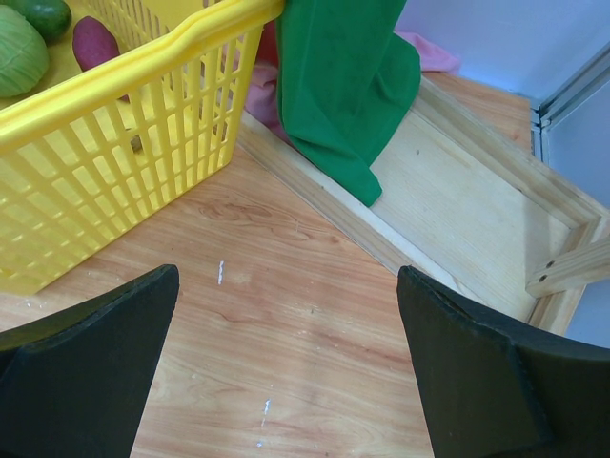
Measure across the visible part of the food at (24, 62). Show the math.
Physical span ≈ 7.9 cm
Endpoints: (24, 18), (24, 93)
Apparent span = 93 - 18 = 75 px
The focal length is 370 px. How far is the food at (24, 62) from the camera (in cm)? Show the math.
Distance = focal length × physical span / apparent span = 370 × 7.9 / 75 = 39.0 cm
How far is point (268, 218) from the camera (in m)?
0.44
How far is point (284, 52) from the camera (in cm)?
27.8
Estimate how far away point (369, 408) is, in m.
0.37
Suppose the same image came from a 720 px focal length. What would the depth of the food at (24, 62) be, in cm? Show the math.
Distance = focal length × physical span / apparent span = 720 × 7.9 / 75 = 75.8 cm
